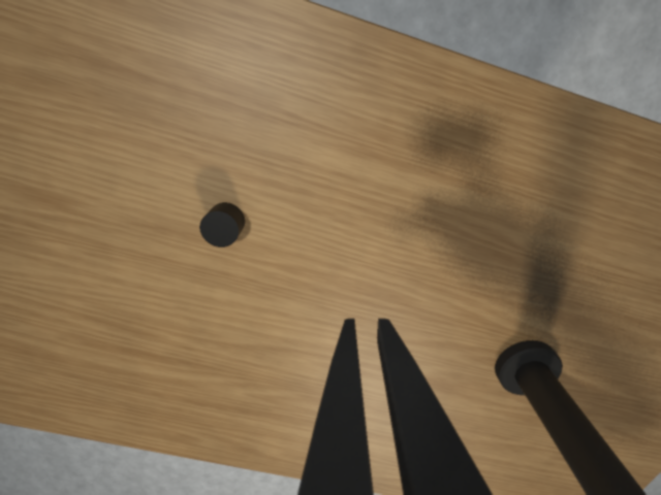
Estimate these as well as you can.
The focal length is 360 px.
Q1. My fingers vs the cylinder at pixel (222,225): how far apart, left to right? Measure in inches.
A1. left: 5 inches

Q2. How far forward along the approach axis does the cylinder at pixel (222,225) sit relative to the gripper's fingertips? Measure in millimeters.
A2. 298 millimeters

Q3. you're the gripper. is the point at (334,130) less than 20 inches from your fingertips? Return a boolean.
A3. true

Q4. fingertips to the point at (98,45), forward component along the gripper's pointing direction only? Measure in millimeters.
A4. 336 millimeters

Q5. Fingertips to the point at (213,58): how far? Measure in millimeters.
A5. 369 millimeters

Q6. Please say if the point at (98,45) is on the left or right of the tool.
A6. left

